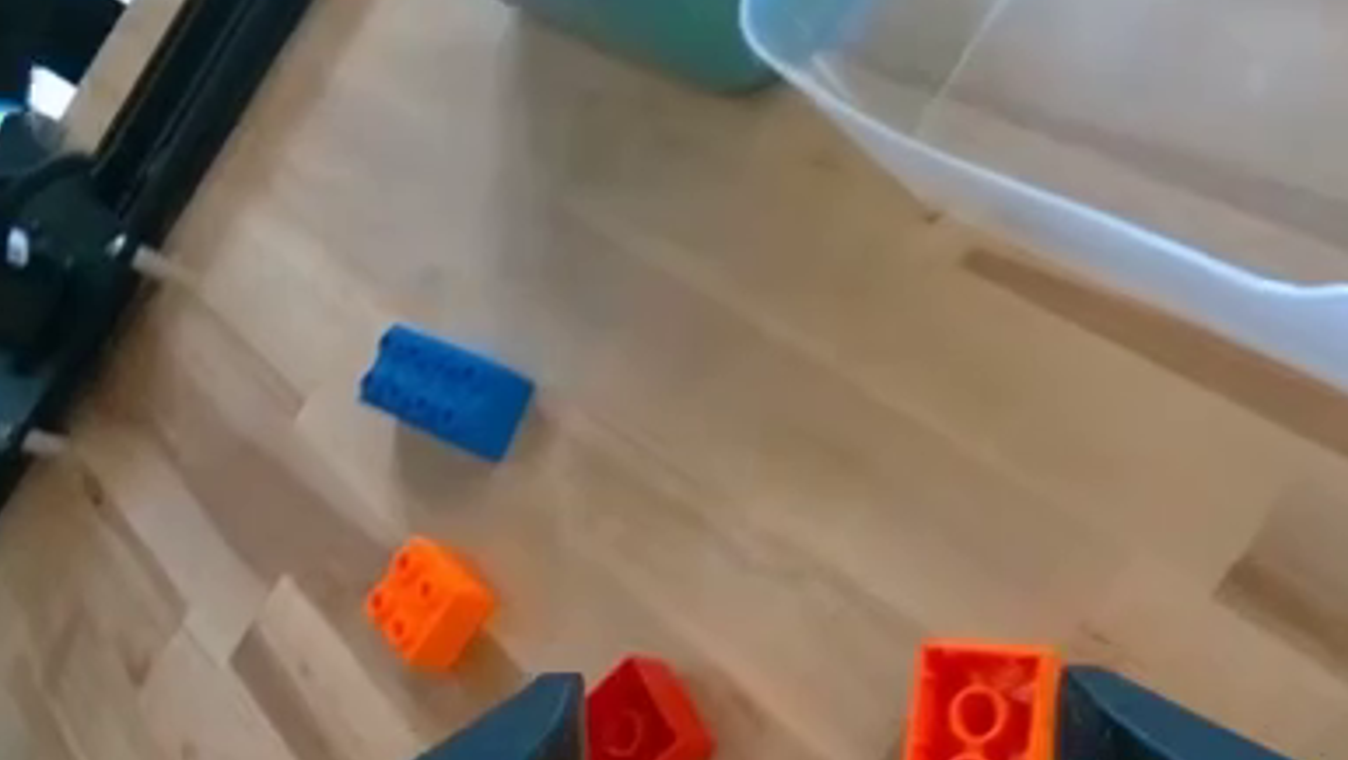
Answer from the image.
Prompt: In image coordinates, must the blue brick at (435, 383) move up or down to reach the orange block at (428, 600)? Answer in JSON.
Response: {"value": "down"}

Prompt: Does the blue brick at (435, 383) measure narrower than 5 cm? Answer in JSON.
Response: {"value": true}

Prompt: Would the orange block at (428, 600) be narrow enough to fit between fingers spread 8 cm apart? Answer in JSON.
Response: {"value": true}

